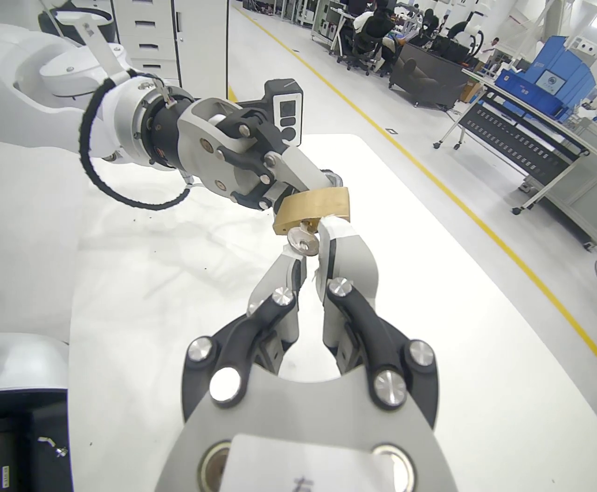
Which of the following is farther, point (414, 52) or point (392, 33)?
point (392, 33)

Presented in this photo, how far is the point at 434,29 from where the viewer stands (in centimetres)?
325.8

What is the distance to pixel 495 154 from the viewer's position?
2.811 metres

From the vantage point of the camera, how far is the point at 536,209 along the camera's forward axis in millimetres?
2075

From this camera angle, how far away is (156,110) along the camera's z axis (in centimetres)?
17.8

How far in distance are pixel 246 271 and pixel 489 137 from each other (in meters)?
2.766

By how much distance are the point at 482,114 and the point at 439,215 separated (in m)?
1.322

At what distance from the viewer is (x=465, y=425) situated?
0.739 ft

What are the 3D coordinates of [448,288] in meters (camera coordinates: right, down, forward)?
(0.238, 0.085, 0.347)

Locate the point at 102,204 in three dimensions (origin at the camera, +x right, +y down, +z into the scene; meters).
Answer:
(-0.303, -0.047, 0.321)

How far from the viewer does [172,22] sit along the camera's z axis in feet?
5.299

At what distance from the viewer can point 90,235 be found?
0.945 ft

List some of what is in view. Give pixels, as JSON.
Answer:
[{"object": "key", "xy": [304, 242]}]

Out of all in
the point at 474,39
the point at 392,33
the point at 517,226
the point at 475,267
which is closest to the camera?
the point at 475,267

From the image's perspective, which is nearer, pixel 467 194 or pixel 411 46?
pixel 467 194

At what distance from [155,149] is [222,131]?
0.262 ft

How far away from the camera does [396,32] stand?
3967 mm

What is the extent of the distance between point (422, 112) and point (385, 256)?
3863mm
